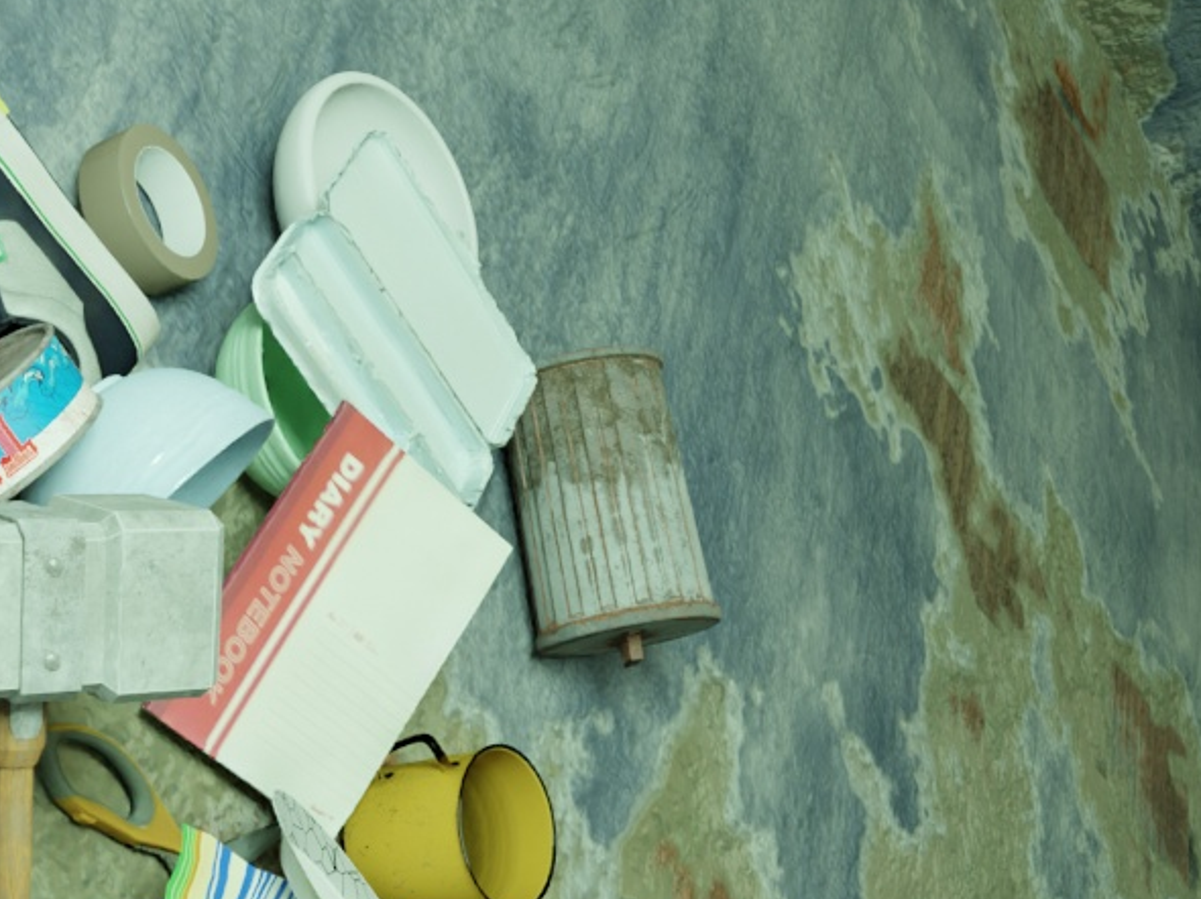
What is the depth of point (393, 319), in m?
1.113
